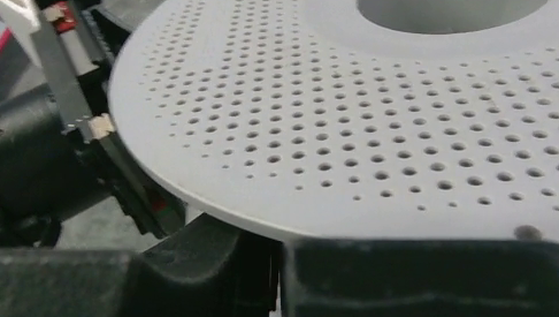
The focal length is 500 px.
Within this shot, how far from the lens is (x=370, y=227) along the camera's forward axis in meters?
0.08

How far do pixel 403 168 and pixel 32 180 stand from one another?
0.520 ft

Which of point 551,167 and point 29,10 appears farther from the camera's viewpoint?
point 29,10

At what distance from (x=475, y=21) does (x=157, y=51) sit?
9.2 cm

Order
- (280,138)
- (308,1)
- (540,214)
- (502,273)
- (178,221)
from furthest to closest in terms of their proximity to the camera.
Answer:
(178,221), (308,1), (280,138), (540,214), (502,273)

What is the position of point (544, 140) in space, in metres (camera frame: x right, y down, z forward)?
(0.045, -0.003, 0.082)

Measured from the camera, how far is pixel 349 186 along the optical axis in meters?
0.08

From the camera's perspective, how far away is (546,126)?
84 mm

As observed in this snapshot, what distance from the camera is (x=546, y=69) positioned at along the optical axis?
0.313 ft

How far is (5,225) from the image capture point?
0.20 metres

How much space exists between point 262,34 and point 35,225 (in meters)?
0.13

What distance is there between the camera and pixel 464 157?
0.08 m

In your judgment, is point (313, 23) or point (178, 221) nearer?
point (313, 23)

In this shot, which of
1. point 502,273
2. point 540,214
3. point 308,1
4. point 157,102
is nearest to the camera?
point 502,273

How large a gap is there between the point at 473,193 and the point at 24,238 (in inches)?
7.13

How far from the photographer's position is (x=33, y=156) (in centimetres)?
19.3

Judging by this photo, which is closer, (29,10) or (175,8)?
(175,8)

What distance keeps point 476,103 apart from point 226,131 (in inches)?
1.96

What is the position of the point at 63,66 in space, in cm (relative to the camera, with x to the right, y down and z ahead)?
(-8.4, -3.6, 19.5)

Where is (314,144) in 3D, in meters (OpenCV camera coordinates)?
(0.007, -0.003, 0.094)

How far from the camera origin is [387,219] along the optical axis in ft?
0.25

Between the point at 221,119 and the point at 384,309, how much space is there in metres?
0.08

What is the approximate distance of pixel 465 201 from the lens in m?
0.08
